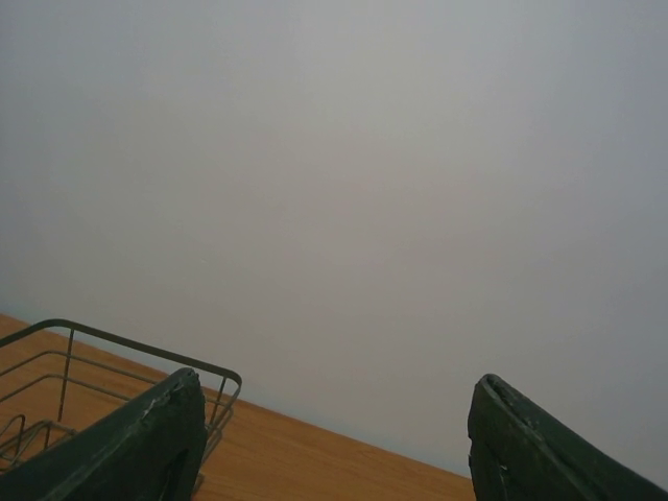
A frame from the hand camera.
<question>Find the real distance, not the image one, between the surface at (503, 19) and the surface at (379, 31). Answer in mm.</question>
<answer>148</answer>
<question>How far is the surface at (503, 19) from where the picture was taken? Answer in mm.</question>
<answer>480</answer>
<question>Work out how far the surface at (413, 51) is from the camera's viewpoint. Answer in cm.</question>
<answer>50.8</answer>
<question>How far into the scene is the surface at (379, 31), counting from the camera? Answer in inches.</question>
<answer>20.2</answer>
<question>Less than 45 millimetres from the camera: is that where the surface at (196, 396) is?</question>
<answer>No.</answer>
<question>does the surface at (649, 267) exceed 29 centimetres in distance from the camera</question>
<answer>Yes.</answer>
